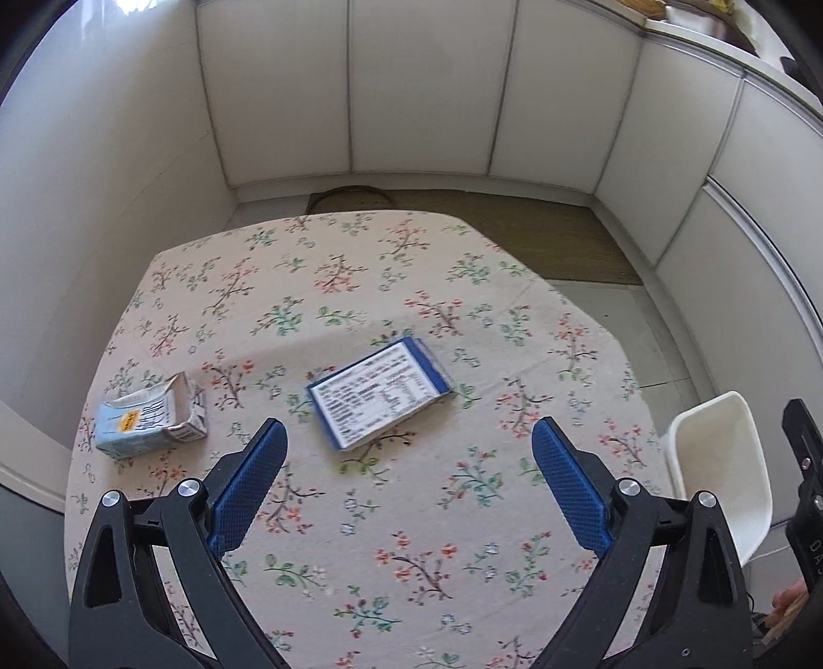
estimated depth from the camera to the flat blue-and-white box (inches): 9.1
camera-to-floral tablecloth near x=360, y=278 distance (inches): 12.3
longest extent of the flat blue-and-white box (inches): 3.9
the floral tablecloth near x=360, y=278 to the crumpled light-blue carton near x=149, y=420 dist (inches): 9.6
